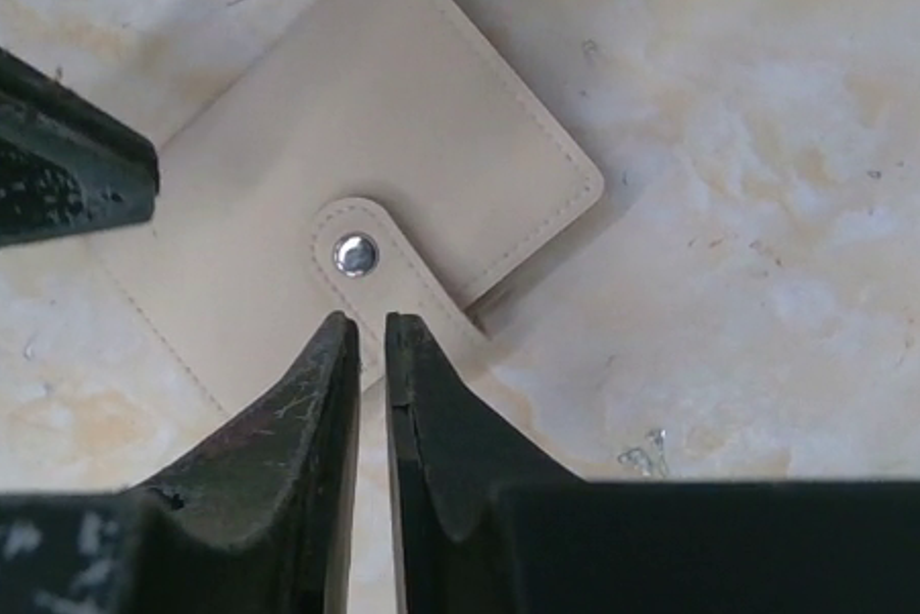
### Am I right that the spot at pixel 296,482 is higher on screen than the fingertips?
Nope.

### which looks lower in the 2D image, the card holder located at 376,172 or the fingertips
The fingertips.

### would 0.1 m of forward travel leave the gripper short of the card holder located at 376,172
Nope.

